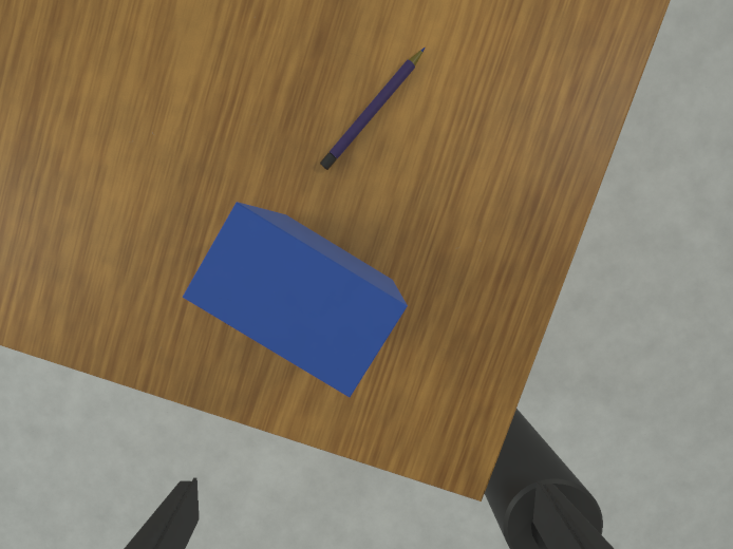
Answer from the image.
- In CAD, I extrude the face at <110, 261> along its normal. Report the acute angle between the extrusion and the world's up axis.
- about 0°
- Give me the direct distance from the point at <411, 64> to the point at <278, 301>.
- about 25.4 cm
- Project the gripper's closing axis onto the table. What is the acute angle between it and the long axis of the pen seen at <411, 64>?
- about 49°
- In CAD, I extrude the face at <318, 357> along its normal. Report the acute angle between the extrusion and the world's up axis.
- about 0°
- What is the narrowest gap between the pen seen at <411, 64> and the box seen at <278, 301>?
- about 5.3 cm
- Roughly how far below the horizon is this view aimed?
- about 85°
